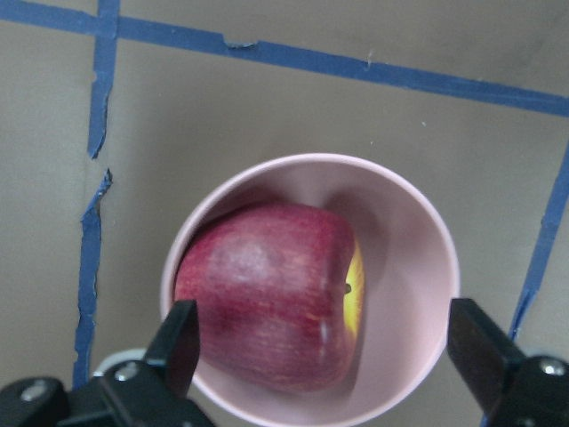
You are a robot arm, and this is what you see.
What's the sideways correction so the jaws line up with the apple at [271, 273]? 20 mm left
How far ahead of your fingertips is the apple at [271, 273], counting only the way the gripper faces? 7 mm
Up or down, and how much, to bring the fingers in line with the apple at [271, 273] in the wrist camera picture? 13 mm up
